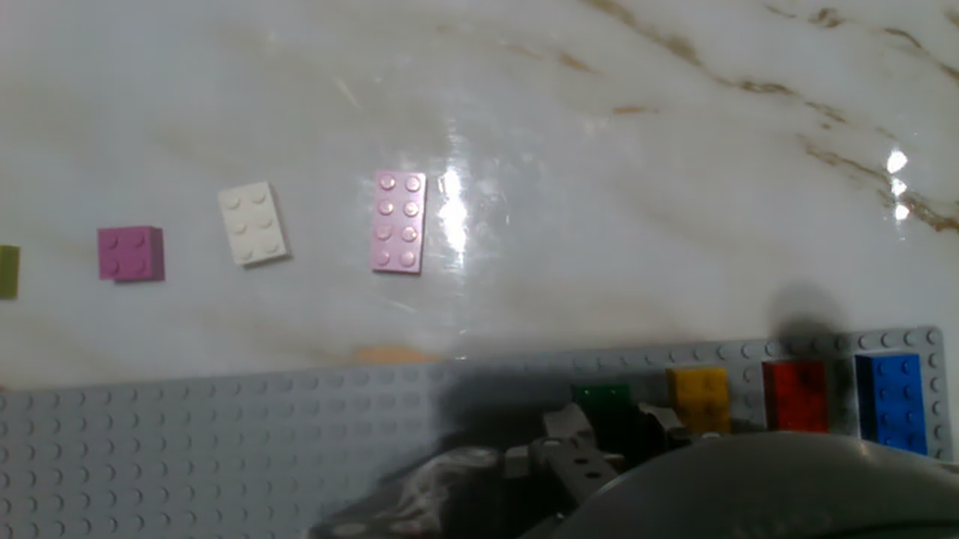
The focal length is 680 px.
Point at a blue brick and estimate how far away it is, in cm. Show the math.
Pixel: (887, 372)
Opposite edges: (860, 407), (921, 402)
Size in pixels = √((921 − 860)² + (407 − 402)²) = 61 px
Actual size ≈ 1.9 cm
Depth = focal length × actual size ÷ size in pixels = 680 × 1.9 ÷ 61 = 21.2 cm
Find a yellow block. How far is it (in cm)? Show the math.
Pixel: (697, 384)
Opposite edges: (670, 402), (727, 398)
Size in pixels = √((727 − 670)² + (402 − 398)²) = 57 px
Actual size ≈ 1.8 cm
Depth = focal length × actual size ÷ size in pixels = 680 × 1.8 ÷ 57 = 21.5 cm
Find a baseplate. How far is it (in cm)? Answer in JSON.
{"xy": [212, 457], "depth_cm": 21.5}
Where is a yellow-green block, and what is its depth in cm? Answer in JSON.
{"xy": [8, 252], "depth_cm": 21.3}
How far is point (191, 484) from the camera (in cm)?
21.4
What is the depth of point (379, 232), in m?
0.21
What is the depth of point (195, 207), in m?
0.22
